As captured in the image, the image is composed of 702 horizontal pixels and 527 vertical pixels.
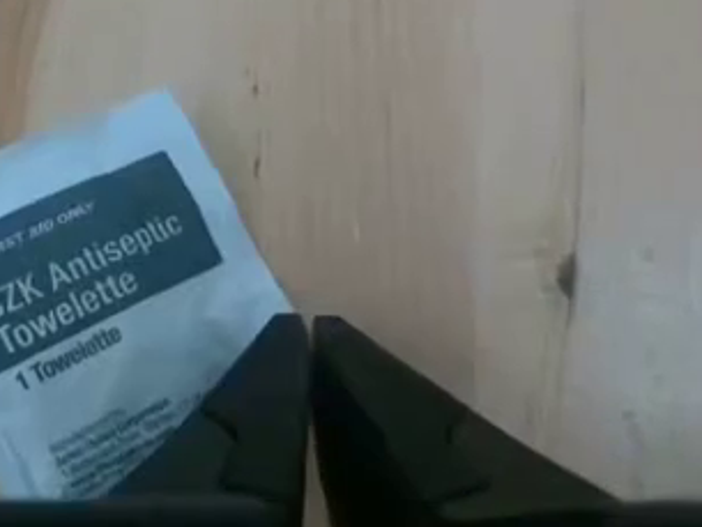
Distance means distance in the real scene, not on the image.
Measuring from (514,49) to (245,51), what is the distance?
0.133 feet

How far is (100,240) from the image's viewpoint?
0.345 feet

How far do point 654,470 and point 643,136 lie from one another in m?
0.044

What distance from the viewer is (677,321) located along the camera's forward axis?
10.4cm

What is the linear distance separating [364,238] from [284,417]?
0.135 feet

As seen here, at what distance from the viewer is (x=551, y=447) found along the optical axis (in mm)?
103

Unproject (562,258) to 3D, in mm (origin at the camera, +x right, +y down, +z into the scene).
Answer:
(28, -1, 107)

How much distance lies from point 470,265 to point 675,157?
1.21 inches

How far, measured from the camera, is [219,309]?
10.7 cm

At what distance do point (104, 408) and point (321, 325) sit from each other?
1.30 inches

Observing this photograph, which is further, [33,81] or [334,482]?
[33,81]

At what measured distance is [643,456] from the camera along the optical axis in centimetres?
10.2

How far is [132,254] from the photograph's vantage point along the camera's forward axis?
4.15 inches

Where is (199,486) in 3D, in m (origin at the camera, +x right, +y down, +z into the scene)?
(-0.012, 0.018, 0.060)

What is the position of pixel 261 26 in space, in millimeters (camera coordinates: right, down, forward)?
(-14, -38, 116)

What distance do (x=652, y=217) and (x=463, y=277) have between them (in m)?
0.026

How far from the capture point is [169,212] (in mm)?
107

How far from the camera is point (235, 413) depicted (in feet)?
0.244

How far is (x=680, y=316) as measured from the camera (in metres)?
0.104
